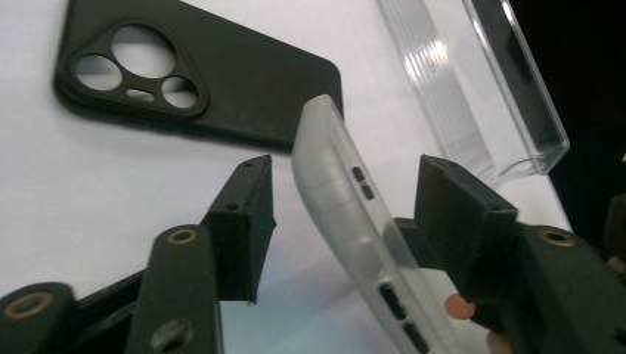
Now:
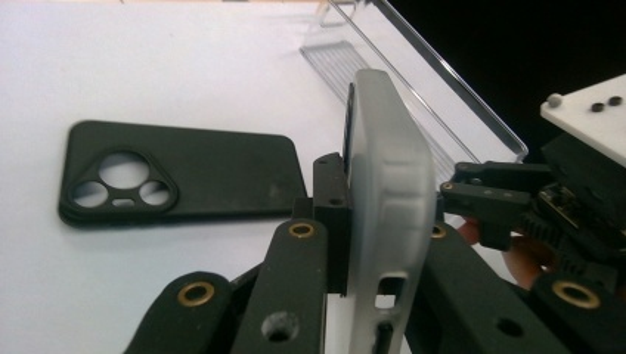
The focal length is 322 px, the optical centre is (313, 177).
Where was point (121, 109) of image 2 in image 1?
out of view
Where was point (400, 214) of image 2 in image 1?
moved
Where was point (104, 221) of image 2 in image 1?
[112, 113]
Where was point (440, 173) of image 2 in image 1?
[471, 147]
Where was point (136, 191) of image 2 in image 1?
[158, 84]
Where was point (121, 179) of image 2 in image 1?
[140, 63]
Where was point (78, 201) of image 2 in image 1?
[82, 78]
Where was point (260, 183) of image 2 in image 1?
[300, 112]
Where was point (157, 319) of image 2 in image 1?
on the gripper
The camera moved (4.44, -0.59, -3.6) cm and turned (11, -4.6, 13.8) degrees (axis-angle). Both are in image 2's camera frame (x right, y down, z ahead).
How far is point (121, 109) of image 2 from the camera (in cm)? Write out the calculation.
In image 1: out of view, so can't triangulate
Depth ≈ 24.4 cm
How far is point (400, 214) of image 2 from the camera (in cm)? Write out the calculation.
In image 1: it moved, so can't triangulate
Depth ≈ 6.0 cm
